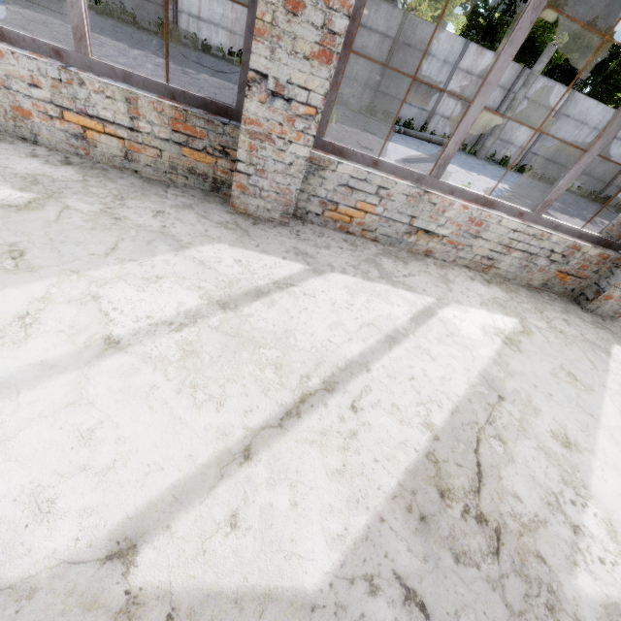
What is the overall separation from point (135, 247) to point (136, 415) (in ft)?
4.37

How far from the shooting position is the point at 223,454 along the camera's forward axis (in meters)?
1.52

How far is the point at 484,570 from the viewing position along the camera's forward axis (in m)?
1.52

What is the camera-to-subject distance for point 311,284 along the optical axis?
265cm

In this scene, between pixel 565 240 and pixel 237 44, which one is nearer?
pixel 565 240

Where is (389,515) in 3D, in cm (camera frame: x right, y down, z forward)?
(40, 103, 156)

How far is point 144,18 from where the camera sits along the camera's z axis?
12961 millimetres

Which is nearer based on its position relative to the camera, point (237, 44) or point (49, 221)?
point (49, 221)

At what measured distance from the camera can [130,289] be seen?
2.03 metres

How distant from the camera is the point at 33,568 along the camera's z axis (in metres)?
1.08

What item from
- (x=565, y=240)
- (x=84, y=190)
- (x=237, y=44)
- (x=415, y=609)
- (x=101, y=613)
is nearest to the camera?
(x=101, y=613)

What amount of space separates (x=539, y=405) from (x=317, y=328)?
1.88m

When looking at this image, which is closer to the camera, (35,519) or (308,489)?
(35,519)

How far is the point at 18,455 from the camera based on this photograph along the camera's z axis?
1281mm

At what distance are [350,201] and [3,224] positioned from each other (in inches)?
108

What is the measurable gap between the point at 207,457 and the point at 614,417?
333 centimetres

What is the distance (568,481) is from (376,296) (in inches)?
72.3

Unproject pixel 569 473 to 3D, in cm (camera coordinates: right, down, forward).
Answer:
(175, 110, 210)

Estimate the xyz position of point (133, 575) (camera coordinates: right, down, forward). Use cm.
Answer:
(-65, 98, 115)

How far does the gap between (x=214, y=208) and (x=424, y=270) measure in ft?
7.52

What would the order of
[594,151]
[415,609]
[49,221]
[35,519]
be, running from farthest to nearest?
[594,151]
[49,221]
[415,609]
[35,519]

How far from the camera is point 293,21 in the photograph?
2.08 metres

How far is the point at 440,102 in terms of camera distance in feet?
49.3
